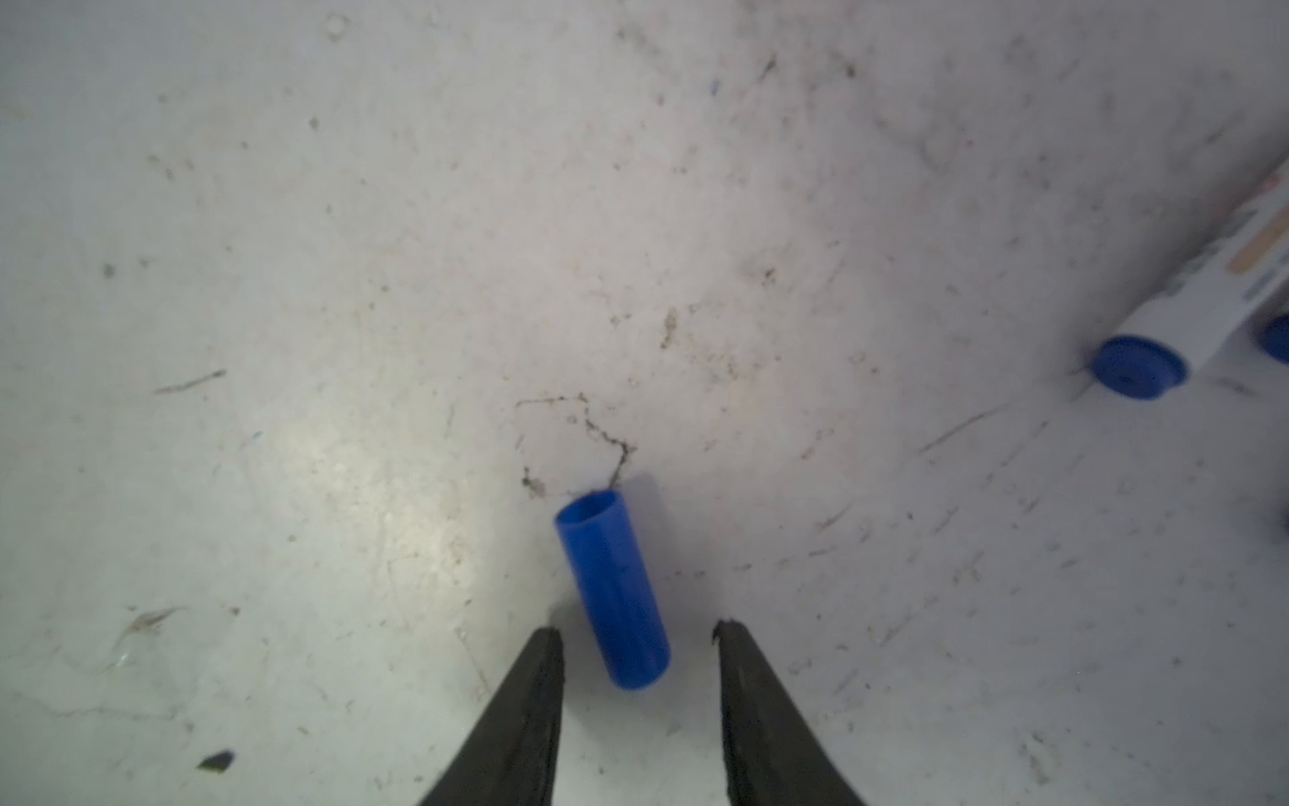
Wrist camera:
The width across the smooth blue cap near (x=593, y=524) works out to 1.3 cm.
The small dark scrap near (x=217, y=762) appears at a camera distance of 9.4 cm.
